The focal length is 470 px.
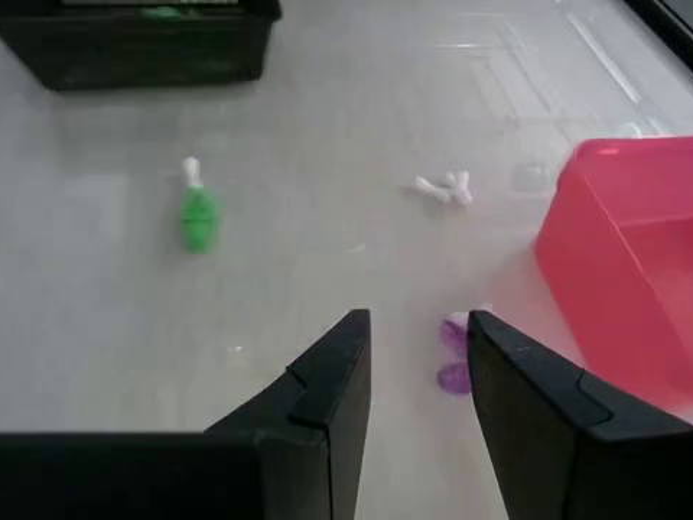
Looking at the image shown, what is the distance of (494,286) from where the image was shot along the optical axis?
0.812 ft

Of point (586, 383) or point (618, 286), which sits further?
point (618, 286)

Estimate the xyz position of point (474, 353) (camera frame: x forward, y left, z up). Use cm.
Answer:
(9.7, -2.7, -2.0)

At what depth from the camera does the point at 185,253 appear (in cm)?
24.4

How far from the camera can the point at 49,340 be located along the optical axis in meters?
0.21

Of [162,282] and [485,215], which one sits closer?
[162,282]

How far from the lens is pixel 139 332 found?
0.715ft

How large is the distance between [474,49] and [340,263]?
0.795 ft

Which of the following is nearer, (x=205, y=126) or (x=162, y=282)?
(x=162, y=282)

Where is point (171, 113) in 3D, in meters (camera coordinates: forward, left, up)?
(0.301, 0.108, 0.091)

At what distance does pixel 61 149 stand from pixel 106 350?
0.13 m

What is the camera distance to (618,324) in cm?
19.7

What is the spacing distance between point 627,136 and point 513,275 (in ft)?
0.57

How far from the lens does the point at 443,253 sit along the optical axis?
0.26 meters

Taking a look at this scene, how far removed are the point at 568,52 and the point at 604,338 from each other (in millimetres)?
292

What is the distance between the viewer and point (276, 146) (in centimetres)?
29.2

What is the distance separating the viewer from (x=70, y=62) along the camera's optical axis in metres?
0.28

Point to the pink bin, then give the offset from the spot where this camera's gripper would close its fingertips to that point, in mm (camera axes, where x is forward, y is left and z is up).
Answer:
(690,275), offset (154, -185, 9)
